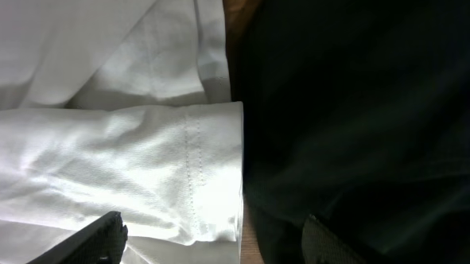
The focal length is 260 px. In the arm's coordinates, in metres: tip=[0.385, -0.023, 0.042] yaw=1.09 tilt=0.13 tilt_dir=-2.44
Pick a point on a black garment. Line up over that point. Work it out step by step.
Black garment: at (352, 81)
Going straight down, the gripper lands at: (220, 186)
Error right in the picture ≈ 0.053 m
Error up in the picture ≈ 0.047 m
Picture right, in the arm's axes = (cos(yaw), sin(yaw)) = (cos(1.09), sin(1.09)) = (0.462, 0.887)
Picture up, in the arm's axes = (-sin(yaw), cos(yaw)) = (-0.887, 0.462)
Move = error right × picture right + error up × picture up = 0.053 × (0.462, 0.887) + 0.047 × (-0.887, 0.462) = (-0.017, 0.069) m
Goal = tip + move = (0.385, -0.023) + (-0.017, 0.069) = (0.368, 0.046) m
Length of the move = √((-0.017)² + 0.069²) = 0.071 m
Lined up before the move (within 0.02 m)? 0.071 ≥ 0.02, so no
